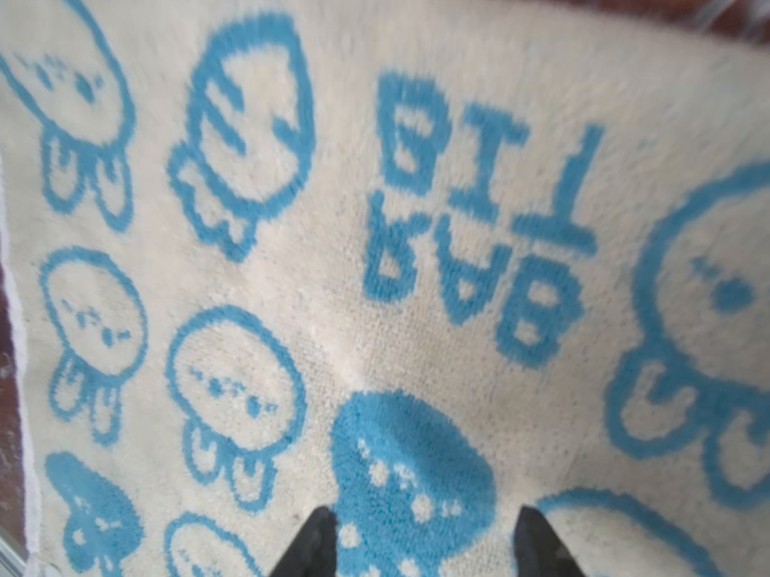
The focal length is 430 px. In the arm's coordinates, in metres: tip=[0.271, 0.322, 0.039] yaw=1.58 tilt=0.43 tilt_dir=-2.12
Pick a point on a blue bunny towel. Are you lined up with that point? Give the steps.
Blue bunny towel: at (438, 254)
Going straight down, the gripper lands at: (445, 465)
Error right in the picture ≈ -0.003 m
Error up in the picture ≈ 0.053 m
Picture right, in the arm's axes = (cos(yaw), sin(yaw)) = (cos(1.58), sin(1.58)) = (-0.009, 1.000)
Picture up, in the arm's axes = (-sin(yaw), cos(yaw)) = (-1.000, -0.009)
Move = error right · picture right + error up · picture up = -0.003 · (-0.009, 1.000) + 0.053 · (-1.000, -0.009) = (-0.053, -0.003) m
New position = tip + move = (0.271, 0.322) + (-0.053, -0.003) = (0.218, 0.319) m
Length of the move = √((-0.053)² + (-0.003)²) = 0.053 m
Lined up (within 0.02 m)? 0.053 ≥ 0.02, so no
